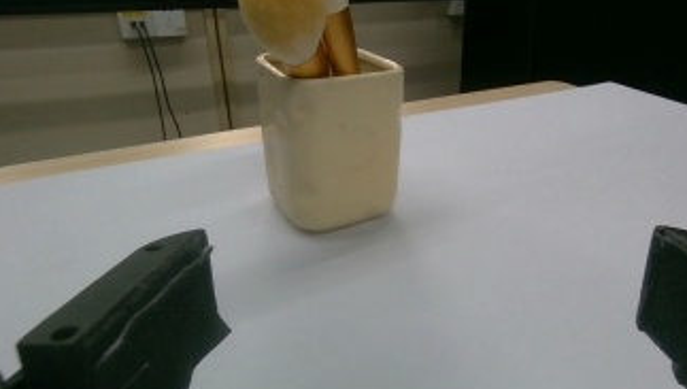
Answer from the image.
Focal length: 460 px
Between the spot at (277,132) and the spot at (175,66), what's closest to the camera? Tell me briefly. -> Looks like the spot at (277,132).
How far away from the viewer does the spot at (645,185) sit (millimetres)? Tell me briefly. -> 389 mm, roughly.
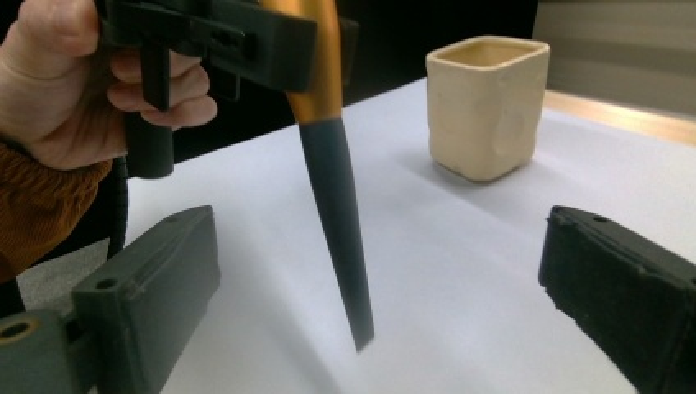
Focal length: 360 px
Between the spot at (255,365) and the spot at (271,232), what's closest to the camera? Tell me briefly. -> Looks like the spot at (255,365).
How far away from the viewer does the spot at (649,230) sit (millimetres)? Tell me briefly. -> 255 mm, roughly.
